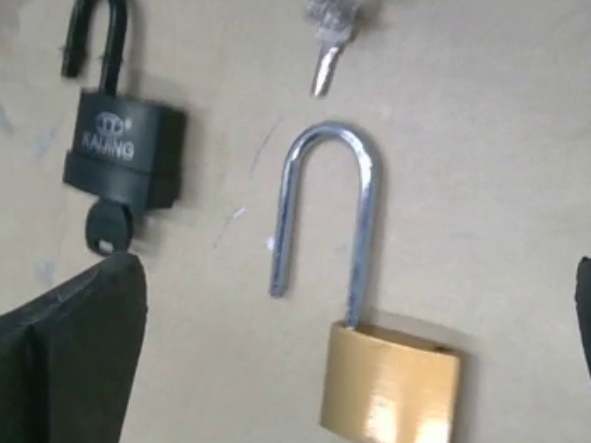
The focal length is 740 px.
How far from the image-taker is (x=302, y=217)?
1.060ft

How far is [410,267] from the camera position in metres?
0.298

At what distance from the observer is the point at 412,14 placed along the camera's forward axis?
28.4cm

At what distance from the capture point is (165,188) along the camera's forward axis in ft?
1.130

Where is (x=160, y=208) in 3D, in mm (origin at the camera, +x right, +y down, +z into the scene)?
(-61, -6, 345)

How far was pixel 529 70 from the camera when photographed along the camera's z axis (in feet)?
0.859

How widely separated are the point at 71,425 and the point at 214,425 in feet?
0.840

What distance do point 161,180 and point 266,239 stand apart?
5.5cm

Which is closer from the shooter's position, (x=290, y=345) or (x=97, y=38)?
(x=290, y=345)

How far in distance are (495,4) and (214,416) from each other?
22.9 centimetres

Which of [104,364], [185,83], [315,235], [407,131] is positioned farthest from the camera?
[185,83]

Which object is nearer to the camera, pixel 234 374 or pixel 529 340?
pixel 529 340

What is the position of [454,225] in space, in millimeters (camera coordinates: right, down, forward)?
(63, 2, 285)

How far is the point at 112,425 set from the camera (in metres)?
0.135

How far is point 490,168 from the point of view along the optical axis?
0.900 ft

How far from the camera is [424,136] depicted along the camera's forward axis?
11.33 inches

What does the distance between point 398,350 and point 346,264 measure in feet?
0.150

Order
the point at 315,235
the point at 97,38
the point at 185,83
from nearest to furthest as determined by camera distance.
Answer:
the point at 315,235, the point at 185,83, the point at 97,38

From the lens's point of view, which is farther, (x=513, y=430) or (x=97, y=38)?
(x=97, y=38)

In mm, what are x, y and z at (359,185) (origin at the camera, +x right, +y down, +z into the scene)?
(27, -15, 305)

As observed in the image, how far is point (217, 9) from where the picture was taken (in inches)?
13.19

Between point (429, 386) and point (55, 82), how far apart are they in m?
0.252

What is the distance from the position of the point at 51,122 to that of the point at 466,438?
265 millimetres
